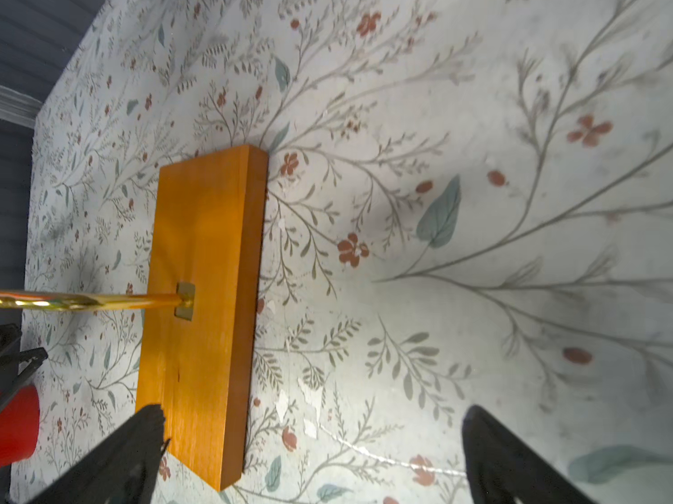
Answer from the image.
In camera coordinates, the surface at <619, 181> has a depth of 5 in.
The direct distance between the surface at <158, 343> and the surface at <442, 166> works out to 10 in.
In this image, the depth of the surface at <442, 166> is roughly 6 in.
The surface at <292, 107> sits 9 in from the camera.
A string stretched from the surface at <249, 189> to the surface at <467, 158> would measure 5 in.
